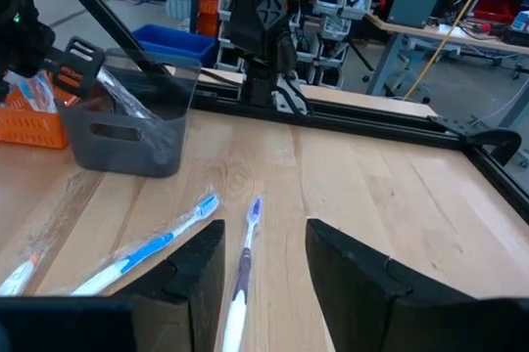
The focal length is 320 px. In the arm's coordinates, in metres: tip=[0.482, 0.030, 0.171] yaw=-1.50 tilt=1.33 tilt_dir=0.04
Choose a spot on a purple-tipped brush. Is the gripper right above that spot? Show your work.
Purple-tipped brush: pixel (247, 245)
Going straight down, the gripper lands: below the picture
Offset right in the picture ≈ 0.021 m
Offset up in the picture ≈ 0.139 m
Picture right, in the arm's axes = (cos(yaw), sin(yaw)) = (cos(-1.50), sin(-1.50)) = (0.071, -0.997)
Picture up, in the arm's axes = (-sin(yaw), cos(yaw)) = (0.997, 0.071)
Move = offset right × picture right + offset up × picture up = 0.021 × (0.071, -0.997) + 0.139 × (0.997, 0.071) = (0.140, -0.011) m
New position = tip + move = (0.482, 0.030) + (0.140, -0.011) = (0.622, 0.019) m
Distance to move = √(0.140² + (-0.011)²) = 0.140 m
Lined up (within 0.02 m)? 0.140 ≥ 0.02, so no
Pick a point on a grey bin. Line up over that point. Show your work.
Grey bin: pixel (129, 121)
Going straight down, the gripper lands: below the picture
Offset right in the picture ≈ -0.109 m
Offset up in the picture ≈ 0.216 m
Picture right, in the arm's axes = (cos(yaw), sin(yaw)) = (cos(-1.50), sin(-1.50)) = (0.071, -0.997)
Picture up, in the arm's axes = (-sin(yaw), cos(yaw)) = (0.997, 0.071)
Move = offset right × picture right + offset up × picture up = -0.109 × (0.071, -0.997) + 0.216 × (0.997, 0.071) = (0.208, 0.124) m
New position = tip + move = (0.482, 0.030) + (0.208, 0.124) = (0.690, 0.154) m
Distance to move = √(0.208² + 0.124²) = 0.242 m
Lined up already (within 0.02 m)? 0.242 ≥ 0.02, so no
